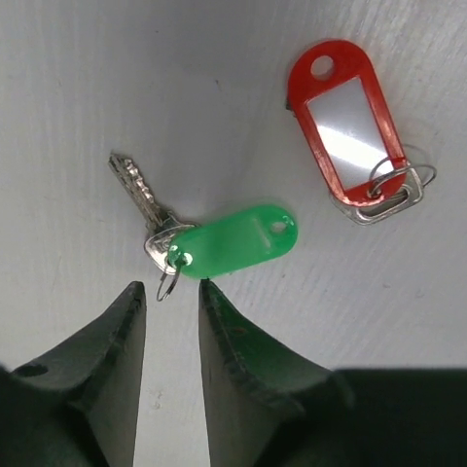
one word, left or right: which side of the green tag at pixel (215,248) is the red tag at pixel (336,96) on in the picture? Right
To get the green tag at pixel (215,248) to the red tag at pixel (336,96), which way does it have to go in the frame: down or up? Up
